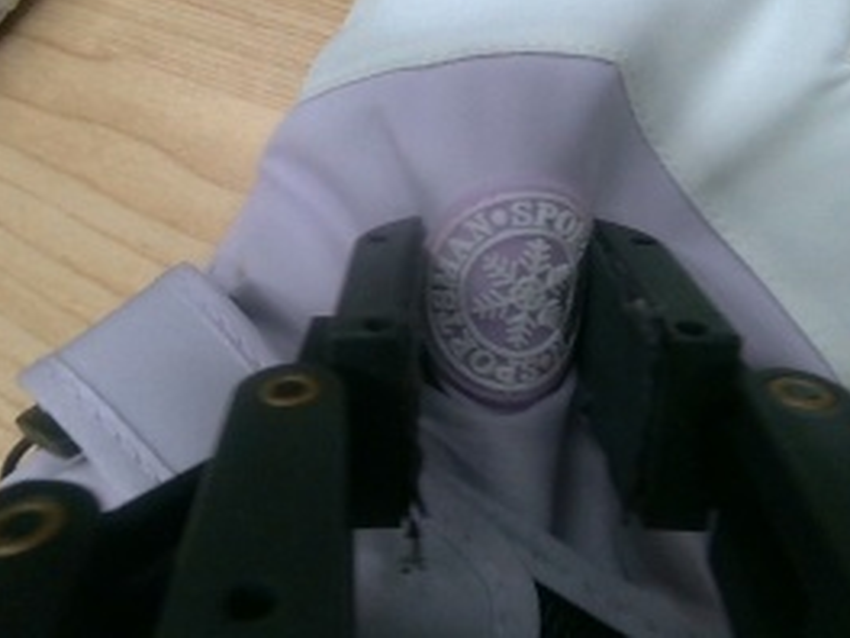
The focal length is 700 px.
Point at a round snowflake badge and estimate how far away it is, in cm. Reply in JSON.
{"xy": [507, 249], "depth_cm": 9.0}
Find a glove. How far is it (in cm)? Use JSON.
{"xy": [703, 53], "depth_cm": 10.3}
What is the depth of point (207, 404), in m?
0.08
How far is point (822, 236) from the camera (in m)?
0.10
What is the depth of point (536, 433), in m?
0.09
